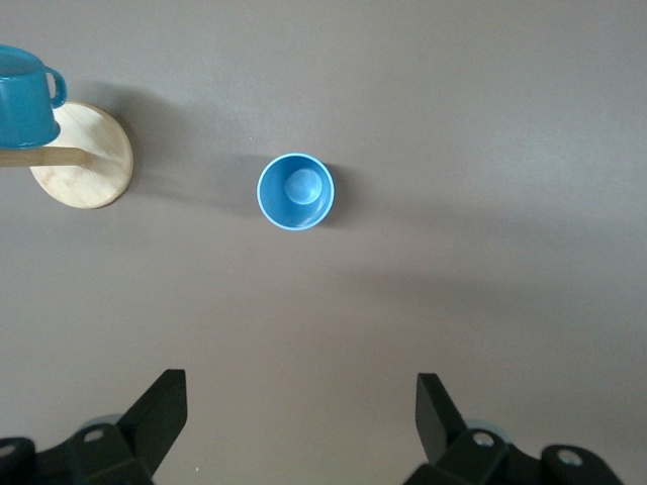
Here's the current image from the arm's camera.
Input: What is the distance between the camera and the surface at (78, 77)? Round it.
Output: 48cm or so.
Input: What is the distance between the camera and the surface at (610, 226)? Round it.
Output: 50cm or so.
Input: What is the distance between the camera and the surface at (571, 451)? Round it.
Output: 10cm or so.
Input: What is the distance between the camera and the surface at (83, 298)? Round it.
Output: 54cm or so.
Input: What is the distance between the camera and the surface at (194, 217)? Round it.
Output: 51cm or so.
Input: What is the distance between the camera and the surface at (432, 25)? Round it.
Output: 46cm or so.
